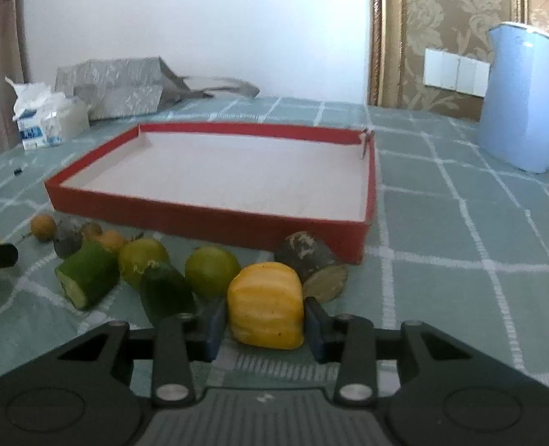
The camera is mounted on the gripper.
camera range to the spot at pixel (x=298, y=329) (inches): 5.1
estimated 3D distance, the spot at pixel (x=246, y=290) to the spot at pixel (x=240, y=292) (inches): 0.1
est. distance the spot at pixel (x=151, y=138) to the spot at pixel (x=263, y=258) (inches): 11.6
the spot at pixel (x=246, y=290) camera range (inches): 5.3
Distance (the spot at pixel (x=298, y=329), the spot at pixel (x=228, y=432)) (inches): 3.5
shallower of the spot at pixel (x=263, y=258) and the spot at pixel (x=228, y=432): spot at pixel (x=228, y=432)
